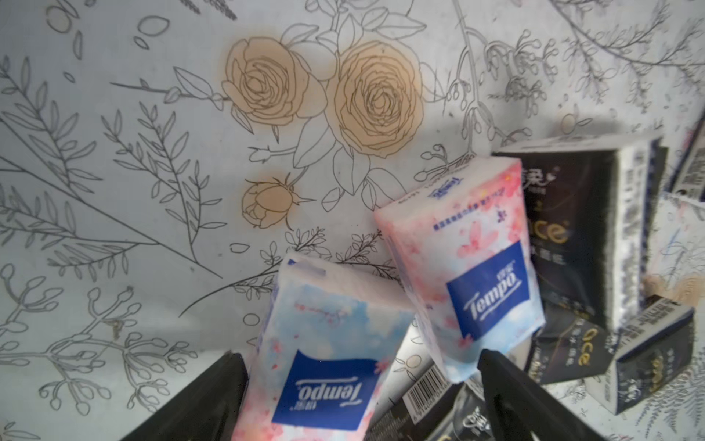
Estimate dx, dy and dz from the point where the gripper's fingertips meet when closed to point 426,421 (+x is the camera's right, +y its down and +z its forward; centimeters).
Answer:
(3.3, 3.8, 2.2)

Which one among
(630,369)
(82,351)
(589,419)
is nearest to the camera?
(82,351)

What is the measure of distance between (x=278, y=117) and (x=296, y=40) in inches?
0.98

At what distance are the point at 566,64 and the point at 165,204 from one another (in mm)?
175

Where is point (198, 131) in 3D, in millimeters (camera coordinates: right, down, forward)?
(-54, -29, 85)

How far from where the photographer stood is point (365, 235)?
109 millimetres

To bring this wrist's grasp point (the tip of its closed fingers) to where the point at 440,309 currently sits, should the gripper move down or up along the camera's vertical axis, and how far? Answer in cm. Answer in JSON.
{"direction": "up", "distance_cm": 2.0}

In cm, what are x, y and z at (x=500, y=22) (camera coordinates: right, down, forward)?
(5.8, -7.6, 10.1)

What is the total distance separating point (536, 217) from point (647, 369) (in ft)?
0.476

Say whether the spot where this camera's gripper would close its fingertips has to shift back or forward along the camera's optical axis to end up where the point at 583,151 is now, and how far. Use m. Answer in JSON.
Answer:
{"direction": "back", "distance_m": 0.018}

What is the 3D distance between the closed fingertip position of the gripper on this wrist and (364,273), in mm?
33

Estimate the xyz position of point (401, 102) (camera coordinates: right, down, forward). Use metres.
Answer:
(0.018, -0.044, 0.099)

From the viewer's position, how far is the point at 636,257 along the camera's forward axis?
3.29 inches

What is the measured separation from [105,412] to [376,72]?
16.6cm

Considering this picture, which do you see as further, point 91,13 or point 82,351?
point 82,351

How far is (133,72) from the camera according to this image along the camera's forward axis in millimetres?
77

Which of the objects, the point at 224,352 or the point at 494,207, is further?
the point at 224,352

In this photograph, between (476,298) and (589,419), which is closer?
(476,298)

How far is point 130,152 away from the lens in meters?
0.082

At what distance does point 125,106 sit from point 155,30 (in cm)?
2.4

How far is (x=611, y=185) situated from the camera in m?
0.074

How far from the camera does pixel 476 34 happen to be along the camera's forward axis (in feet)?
0.326

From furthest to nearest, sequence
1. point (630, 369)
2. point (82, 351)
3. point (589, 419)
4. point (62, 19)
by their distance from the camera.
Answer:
point (589, 419), point (630, 369), point (82, 351), point (62, 19)

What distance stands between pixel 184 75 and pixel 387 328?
10.5 centimetres

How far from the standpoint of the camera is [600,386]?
0.159m

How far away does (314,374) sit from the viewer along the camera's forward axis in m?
0.085

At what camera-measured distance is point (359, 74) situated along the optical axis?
9.3cm
